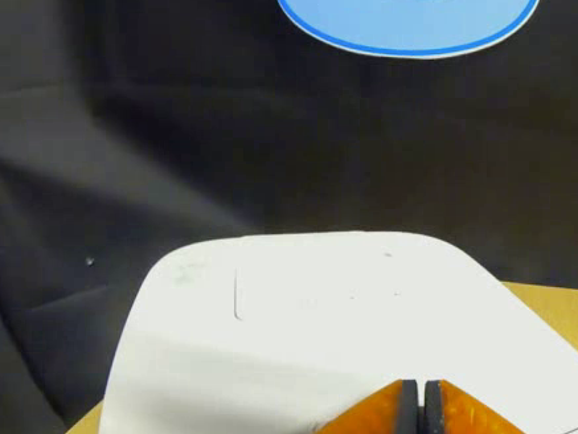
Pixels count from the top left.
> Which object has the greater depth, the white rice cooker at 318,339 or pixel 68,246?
Pixel 68,246.
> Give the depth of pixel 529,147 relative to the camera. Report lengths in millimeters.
400 mm, roughly.
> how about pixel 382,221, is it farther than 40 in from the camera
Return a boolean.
False
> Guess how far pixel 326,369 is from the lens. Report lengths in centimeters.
Around 18.4 cm.
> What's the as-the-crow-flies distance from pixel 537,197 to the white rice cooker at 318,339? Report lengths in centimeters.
Estimated: 37.1 cm.
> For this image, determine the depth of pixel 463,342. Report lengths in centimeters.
It's roughly 18.9 cm from the lens.
